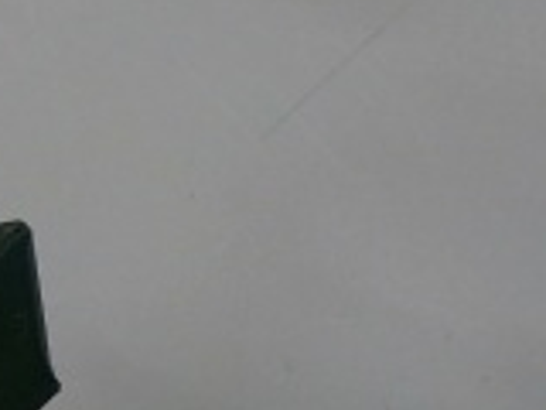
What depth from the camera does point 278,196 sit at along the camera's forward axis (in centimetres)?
19.5

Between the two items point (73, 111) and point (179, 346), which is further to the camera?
point (73, 111)

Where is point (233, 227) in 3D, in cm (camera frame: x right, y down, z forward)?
(-0.9, 0.6, 18.8)

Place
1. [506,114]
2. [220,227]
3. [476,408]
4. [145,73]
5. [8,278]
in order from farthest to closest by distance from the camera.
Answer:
[145,73]
[506,114]
[220,227]
[476,408]
[8,278]

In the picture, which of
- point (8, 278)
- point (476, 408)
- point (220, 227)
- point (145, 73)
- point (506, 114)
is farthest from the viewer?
point (145, 73)

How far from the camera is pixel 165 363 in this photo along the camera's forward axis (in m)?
0.158

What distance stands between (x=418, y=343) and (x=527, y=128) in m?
0.086

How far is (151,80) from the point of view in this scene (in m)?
0.241

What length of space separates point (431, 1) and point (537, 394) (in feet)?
0.552

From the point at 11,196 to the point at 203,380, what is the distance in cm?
8.2

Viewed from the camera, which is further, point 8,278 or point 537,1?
point 537,1

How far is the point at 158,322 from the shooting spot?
16.7 centimetres

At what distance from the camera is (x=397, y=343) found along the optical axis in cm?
15.7

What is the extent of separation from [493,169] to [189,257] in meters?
0.085

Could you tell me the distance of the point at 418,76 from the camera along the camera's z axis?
0.765 ft

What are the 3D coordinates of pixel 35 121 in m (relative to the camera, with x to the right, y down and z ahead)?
(-0.069, -0.025, 0.228)

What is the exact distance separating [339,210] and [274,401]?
58 mm

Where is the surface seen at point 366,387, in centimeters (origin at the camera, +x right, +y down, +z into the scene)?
(1.9, 3.7, 15.0)

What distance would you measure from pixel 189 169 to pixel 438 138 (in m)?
0.071

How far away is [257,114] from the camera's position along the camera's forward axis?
0.734ft

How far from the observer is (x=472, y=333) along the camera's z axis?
158mm

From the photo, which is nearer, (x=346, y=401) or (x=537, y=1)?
(x=346, y=401)

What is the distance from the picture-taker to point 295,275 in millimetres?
174
